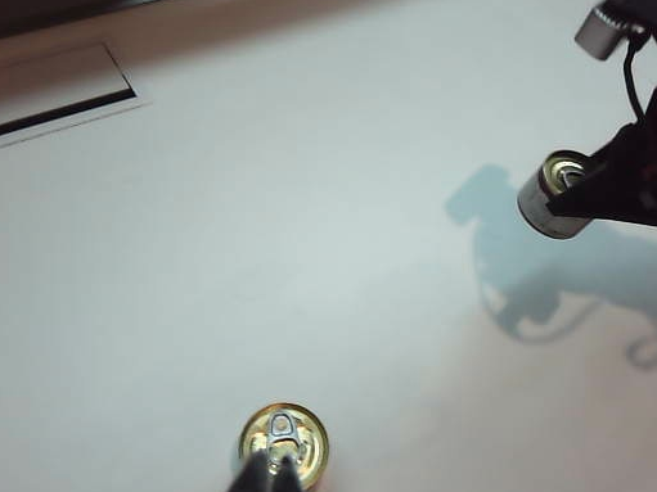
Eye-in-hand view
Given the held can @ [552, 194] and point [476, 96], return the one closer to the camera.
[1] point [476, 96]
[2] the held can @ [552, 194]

2

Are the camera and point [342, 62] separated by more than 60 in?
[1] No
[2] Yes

1

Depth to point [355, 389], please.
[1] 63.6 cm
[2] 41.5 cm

2

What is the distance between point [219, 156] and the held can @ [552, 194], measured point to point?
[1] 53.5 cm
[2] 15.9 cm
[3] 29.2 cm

3

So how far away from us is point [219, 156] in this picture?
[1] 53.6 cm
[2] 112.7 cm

1

